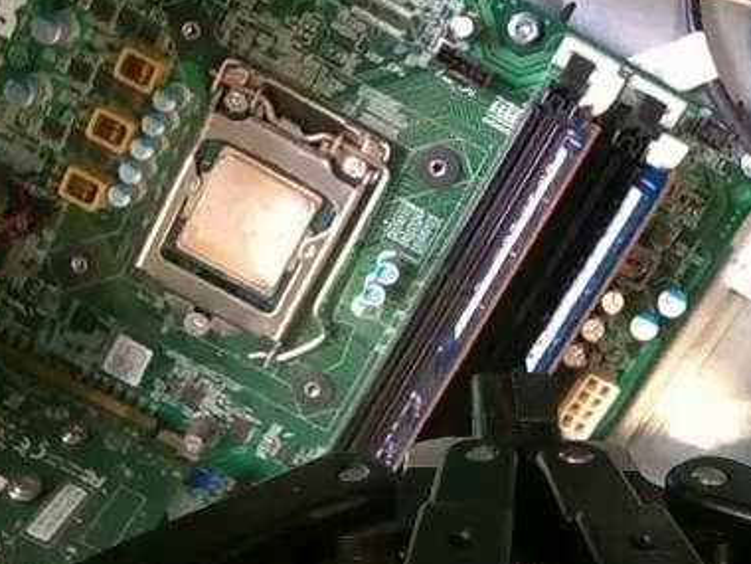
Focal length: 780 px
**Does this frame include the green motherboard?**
Yes.

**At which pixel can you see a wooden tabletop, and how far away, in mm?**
Wooden tabletop not visible.

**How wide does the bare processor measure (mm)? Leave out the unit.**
32

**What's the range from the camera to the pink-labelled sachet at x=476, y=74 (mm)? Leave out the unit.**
Not in view.

